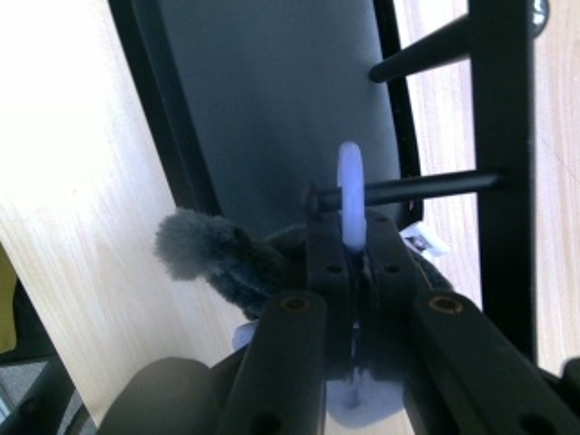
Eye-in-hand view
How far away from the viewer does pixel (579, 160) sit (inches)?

10.2 in

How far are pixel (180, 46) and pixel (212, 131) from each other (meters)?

0.056 m

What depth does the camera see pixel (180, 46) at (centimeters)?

25.2 cm

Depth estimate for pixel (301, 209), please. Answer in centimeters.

27.7 cm

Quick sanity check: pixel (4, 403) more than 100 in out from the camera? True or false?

False

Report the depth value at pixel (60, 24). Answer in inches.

10.0 in

